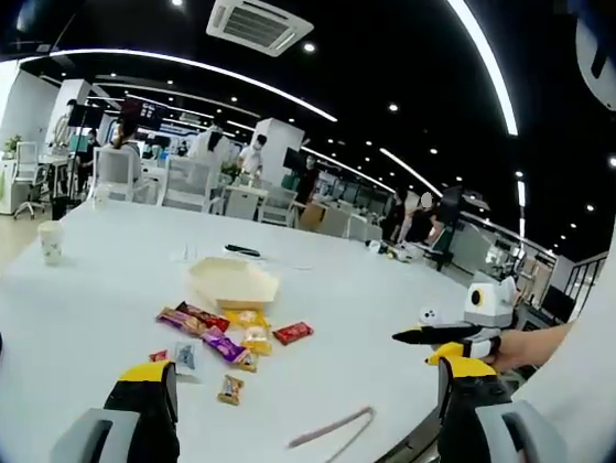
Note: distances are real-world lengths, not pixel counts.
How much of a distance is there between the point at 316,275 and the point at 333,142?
16.375ft

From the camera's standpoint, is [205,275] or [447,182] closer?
[205,275]

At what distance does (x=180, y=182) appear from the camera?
1758mm

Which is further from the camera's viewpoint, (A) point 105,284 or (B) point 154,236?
(B) point 154,236

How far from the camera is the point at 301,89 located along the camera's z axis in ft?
11.974

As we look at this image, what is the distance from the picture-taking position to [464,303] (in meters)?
1.020

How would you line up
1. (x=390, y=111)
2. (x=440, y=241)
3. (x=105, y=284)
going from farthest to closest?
(x=390, y=111) → (x=440, y=241) → (x=105, y=284)

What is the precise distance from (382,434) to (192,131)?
6472 millimetres

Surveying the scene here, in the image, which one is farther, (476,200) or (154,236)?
(476,200)

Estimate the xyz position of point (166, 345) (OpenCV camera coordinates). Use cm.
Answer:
(-21.0, 16.4, 26.9)

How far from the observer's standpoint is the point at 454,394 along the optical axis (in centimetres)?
5.9

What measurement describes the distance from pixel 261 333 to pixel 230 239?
1.802 feet

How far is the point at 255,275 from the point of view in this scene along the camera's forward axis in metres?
0.583

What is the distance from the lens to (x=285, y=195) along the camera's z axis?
3347mm

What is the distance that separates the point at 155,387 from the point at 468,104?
3602mm

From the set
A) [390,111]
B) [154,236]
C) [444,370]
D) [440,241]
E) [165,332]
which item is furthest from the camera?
[390,111]

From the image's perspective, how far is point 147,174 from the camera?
80.72 inches

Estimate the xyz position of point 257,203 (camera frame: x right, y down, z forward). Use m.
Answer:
(-0.685, -0.387, 3.103)

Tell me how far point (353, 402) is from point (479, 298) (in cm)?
24.7

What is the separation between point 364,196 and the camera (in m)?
5.085

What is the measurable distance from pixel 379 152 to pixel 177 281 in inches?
211.71

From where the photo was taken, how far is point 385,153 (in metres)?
4.939

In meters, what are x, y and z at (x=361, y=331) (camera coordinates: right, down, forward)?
(0.129, 0.232, 0.502)
